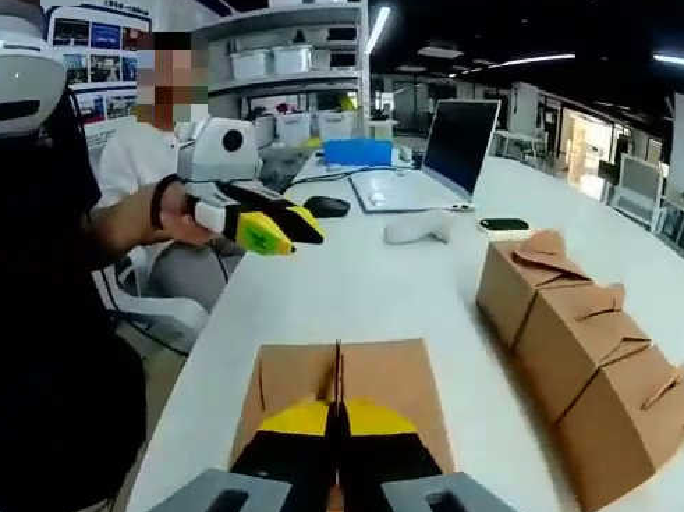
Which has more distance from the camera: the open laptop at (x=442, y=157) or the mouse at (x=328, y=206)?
The open laptop, by depth.

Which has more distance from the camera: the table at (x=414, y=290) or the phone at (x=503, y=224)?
The phone, by depth.

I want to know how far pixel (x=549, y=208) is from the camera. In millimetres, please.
The depth is 673 mm.

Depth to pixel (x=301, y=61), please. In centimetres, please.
It's 184.8 cm away.

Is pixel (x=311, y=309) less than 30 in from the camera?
yes

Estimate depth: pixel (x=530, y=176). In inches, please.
Pixel (x=530, y=176) sits about 41.1 in away.

